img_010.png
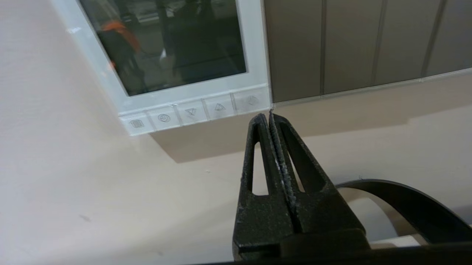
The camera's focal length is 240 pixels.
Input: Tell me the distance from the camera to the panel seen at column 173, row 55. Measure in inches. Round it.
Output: 4
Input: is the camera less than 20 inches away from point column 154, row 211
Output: yes
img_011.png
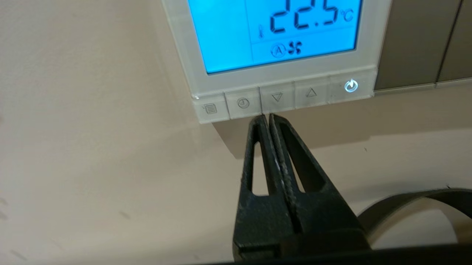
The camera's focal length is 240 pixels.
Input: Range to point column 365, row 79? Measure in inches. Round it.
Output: 4
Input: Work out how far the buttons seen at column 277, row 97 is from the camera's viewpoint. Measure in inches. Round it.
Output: 4
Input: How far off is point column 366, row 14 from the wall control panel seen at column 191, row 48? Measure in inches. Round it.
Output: 3
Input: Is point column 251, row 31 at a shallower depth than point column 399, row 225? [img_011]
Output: yes
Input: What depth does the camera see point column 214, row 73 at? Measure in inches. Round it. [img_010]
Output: 5
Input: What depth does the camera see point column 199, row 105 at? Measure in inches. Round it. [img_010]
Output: 5
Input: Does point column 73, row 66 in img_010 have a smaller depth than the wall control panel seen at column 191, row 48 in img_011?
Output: no
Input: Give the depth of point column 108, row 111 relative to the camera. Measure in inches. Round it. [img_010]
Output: 6
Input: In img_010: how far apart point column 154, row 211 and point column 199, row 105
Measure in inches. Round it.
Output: 5
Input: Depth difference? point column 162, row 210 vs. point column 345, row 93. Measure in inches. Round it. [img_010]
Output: 3
